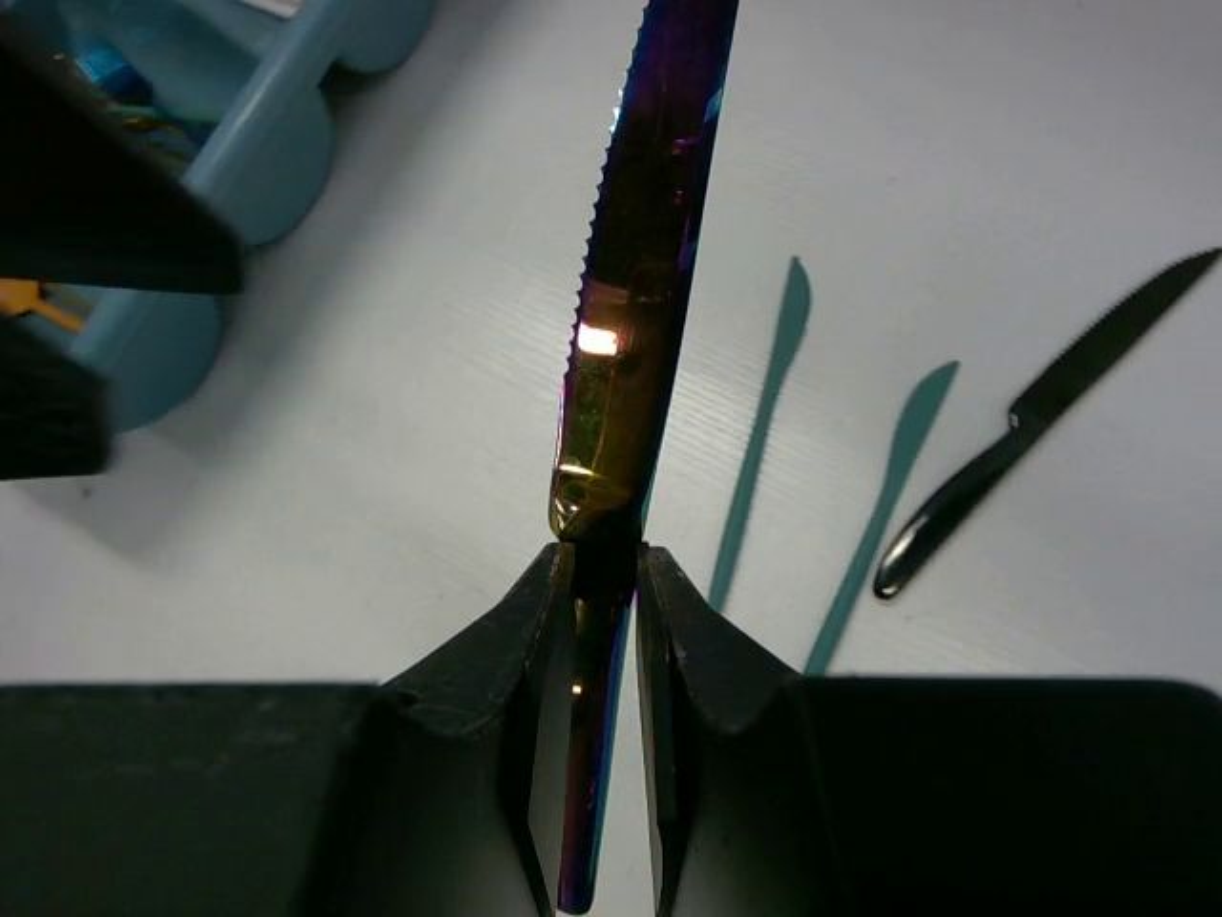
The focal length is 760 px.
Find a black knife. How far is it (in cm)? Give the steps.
Position in the image: (1041, 430)
Endpoints: (874, 581), (1186, 258)
Size in the image = sqrt((1186 - 874)**2 + (581 - 258)**2) = 449 px
Physical size ~ 19.9 cm
Distance = focal length * physical size / size in the image = 760 * 19.9 / 449 = 33.7 cm
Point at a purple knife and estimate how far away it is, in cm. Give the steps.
Position in the image: (640, 247)
Endpoints: (557, 440), (657, 456)
Size in the image = sqrt((657 - 557)**2 + (456 - 440)**2) = 101 px
Physical size ~ 1.9 cm
Distance = focal length * physical size / size in the image = 760 * 1.9 / 101 = 14.3 cm
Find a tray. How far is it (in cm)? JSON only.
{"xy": [289, 115], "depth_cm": 37.2}
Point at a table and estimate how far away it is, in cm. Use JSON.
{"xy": [382, 423], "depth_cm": 39.7}
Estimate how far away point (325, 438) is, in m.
0.402
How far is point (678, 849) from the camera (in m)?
0.061
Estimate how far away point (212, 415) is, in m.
0.422
